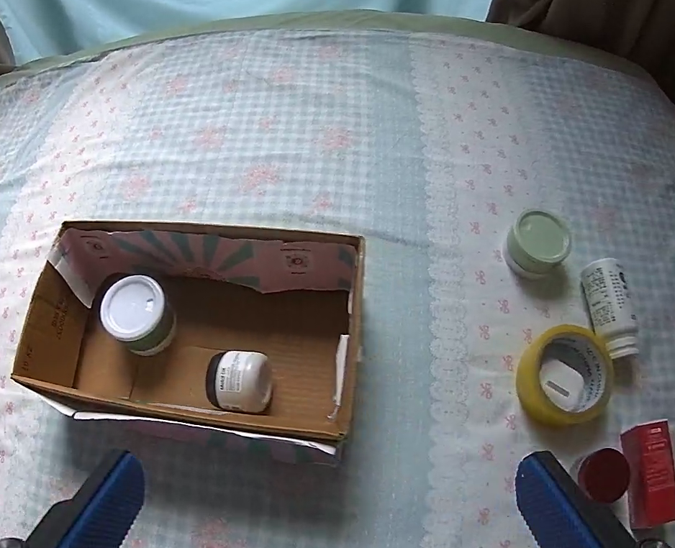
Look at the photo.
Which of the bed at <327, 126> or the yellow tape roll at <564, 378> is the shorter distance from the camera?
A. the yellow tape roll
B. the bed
A. the yellow tape roll
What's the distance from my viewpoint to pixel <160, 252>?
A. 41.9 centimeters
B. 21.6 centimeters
A. 41.9 centimeters
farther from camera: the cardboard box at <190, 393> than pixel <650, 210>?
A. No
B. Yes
A. No
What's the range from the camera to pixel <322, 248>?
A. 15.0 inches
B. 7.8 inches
A. 15.0 inches
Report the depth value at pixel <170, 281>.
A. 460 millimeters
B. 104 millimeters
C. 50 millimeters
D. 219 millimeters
A. 460 millimeters
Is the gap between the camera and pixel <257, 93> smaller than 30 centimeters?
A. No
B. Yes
A. No
